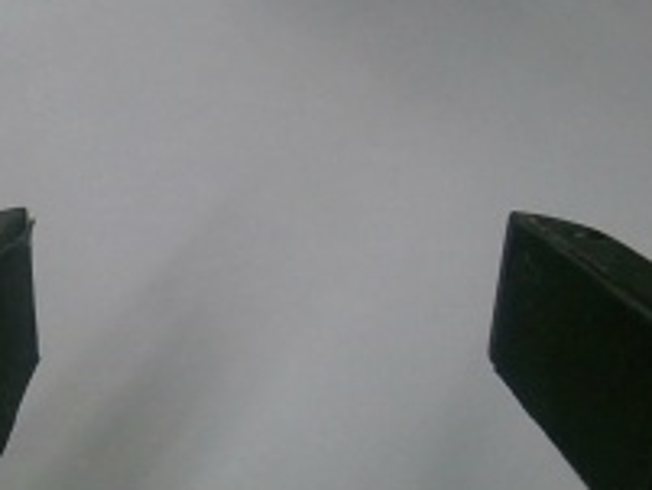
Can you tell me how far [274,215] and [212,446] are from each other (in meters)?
0.064

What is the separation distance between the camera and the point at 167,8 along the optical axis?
212 mm

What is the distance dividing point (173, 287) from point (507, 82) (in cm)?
13.5

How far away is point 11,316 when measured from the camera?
0.088m

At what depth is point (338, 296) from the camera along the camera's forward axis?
18.3cm

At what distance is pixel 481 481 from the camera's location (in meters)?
0.171

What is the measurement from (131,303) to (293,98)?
3.25 inches

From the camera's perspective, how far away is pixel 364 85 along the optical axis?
22.1 cm

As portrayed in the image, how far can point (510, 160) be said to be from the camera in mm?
226

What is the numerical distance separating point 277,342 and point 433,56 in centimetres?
11.6

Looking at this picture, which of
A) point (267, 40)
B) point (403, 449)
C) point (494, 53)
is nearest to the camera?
point (403, 449)

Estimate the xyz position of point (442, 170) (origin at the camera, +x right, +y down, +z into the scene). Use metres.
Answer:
(0.033, -0.022, 0.215)

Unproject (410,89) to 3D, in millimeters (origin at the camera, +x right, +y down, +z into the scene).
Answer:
(25, -48, 227)

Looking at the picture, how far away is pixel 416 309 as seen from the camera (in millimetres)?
188

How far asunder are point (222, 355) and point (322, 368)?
0.025 metres

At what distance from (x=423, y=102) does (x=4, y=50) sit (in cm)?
12.6

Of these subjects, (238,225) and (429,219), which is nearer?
(238,225)

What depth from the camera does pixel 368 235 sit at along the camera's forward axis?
195 mm

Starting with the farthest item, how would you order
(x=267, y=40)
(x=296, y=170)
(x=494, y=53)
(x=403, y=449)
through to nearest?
(x=494, y=53) > (x=267, y=40) > (x=296, y=170) > (x=403, y=449)

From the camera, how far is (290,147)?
20.1cm

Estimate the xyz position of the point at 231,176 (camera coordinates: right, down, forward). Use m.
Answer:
(-0.026, -0.018, 0.189)

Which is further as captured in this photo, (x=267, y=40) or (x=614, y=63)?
(x=614, y=63)

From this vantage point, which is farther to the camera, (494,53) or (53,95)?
(494,53)
